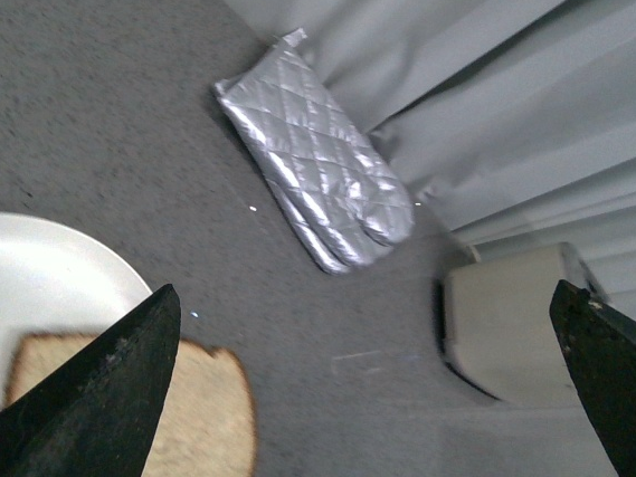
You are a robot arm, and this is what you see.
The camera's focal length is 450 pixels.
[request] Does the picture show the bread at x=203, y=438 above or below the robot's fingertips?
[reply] The bread at x=203, y=438 appears below the robot's fingertips in the picture.
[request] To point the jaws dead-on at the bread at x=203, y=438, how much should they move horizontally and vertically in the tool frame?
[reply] The move is 8.0cm left and 18.3cm down.
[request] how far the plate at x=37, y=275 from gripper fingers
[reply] 22.6cm, roughly.
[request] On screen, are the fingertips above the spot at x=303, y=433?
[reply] Yes.
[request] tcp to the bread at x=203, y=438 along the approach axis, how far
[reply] Roughly 8.5cm ahead of the tips.
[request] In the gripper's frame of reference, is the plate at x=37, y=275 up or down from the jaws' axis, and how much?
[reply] Go 8.8cm down.
